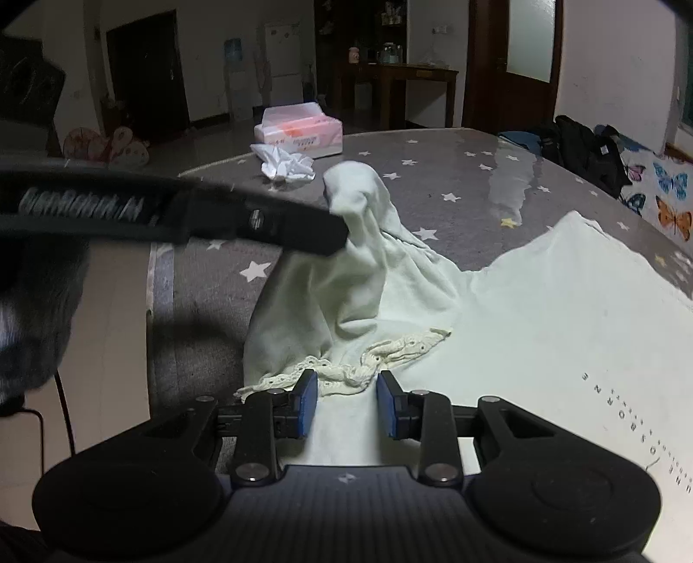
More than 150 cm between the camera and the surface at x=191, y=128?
yes
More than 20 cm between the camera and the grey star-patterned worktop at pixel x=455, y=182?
yes
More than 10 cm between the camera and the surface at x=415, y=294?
yes
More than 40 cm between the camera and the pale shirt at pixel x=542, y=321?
no
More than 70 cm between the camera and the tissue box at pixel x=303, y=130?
no
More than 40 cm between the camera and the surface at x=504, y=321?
no
